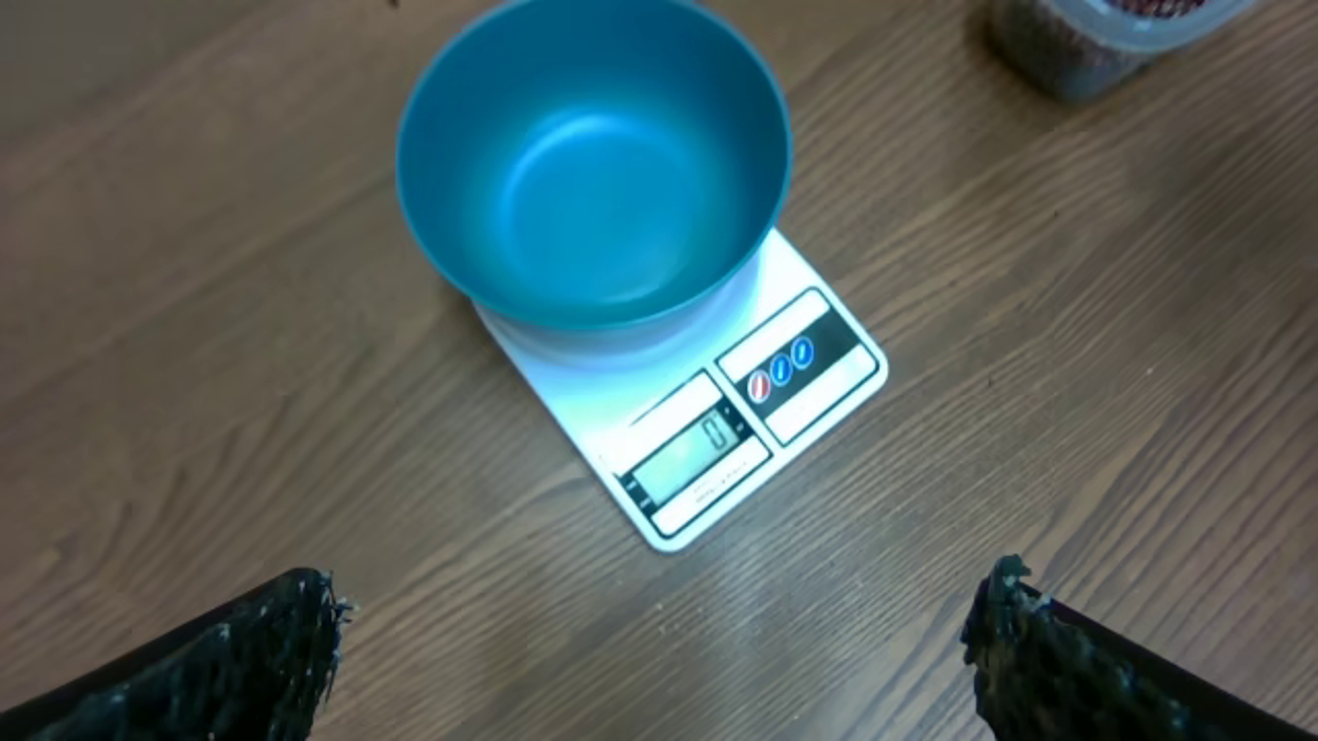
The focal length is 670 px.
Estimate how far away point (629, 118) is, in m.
0.347
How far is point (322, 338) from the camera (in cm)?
36.6
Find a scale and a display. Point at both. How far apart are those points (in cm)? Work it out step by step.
Scale: at (692, 398), depth ≈ 33.2 cm
Display: at (703, 443), depth ≈ 32.8 cm
Offset in the image plane ≈ 2.3 cm
Depth offset = 33.2 - 32.8 = 0.4 cm
Straight-line distance = √(offset in the image plane² + depth offset²) = √(2.3² + 0.4²) = 2.3 cm
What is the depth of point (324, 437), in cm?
35.0
